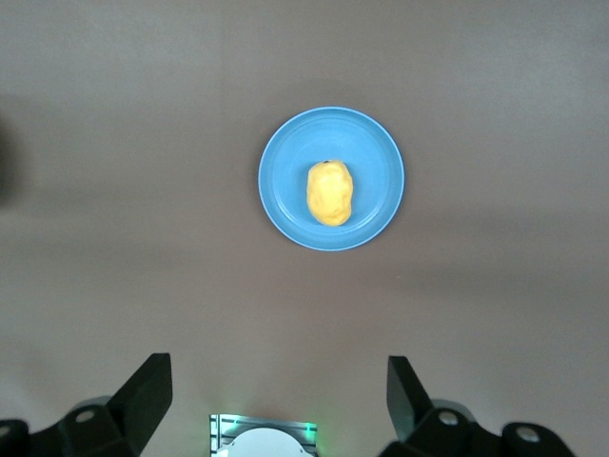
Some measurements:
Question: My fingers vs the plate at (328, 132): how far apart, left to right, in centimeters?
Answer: 4.4 centimeters to the right.

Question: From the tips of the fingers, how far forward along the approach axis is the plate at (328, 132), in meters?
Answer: Roughly 0.359 meters.

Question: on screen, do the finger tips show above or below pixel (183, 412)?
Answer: Above.

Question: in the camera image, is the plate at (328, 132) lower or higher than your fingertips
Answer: Higher.

